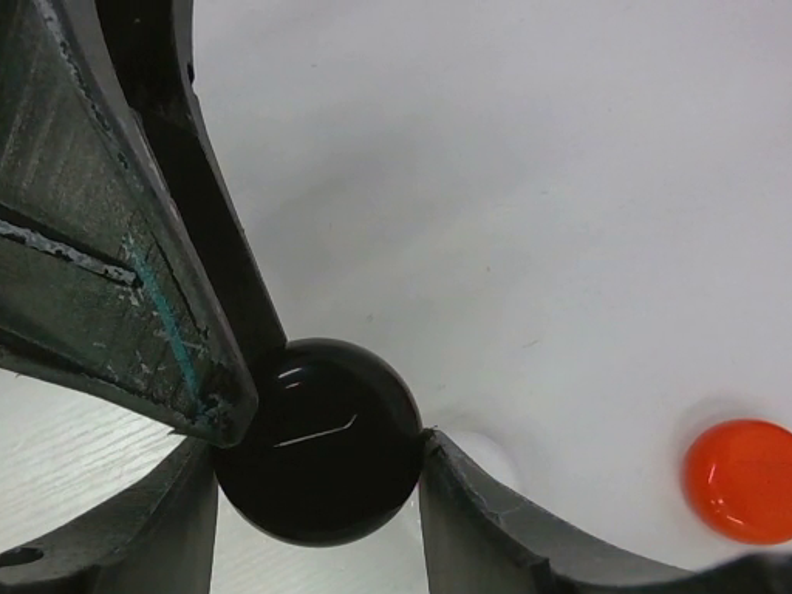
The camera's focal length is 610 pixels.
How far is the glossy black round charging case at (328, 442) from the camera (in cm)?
13.6
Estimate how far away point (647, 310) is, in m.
0.264
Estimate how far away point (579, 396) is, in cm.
25.8
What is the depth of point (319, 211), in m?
0.281
